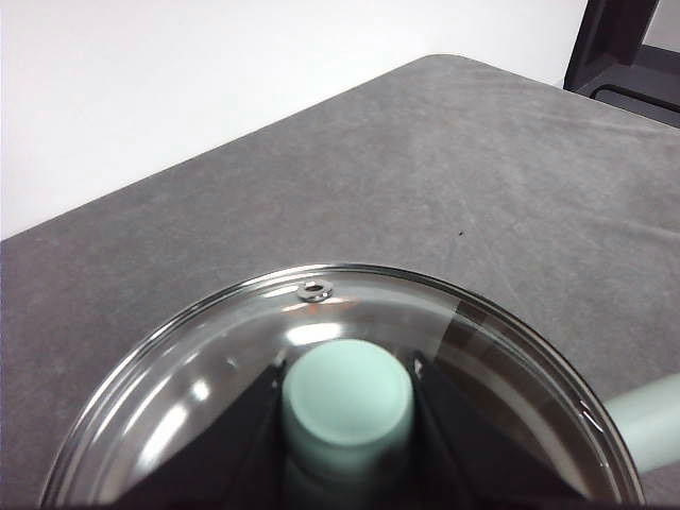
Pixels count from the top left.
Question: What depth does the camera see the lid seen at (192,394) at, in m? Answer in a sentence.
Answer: The camera sees the lid seen at (192,394) at a depth of 0.167 metres.

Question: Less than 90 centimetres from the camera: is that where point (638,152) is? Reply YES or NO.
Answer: YES

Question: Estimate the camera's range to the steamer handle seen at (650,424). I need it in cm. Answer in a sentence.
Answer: The steamer handle seen at (650,424) appears at a camera distance of 18.9 centimetres.

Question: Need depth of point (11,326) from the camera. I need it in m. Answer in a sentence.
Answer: Point (11,326) sits 0.361 metres from the camera.

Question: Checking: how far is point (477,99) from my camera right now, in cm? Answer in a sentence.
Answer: From where the picture was taken, point (477,99) is about 65.1 centimetres away.

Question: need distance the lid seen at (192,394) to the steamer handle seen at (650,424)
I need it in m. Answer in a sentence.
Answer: Measured point to point, the lid seen at (192,394) and the steamer handle seen at (650,424) are 0.174 metres apart.

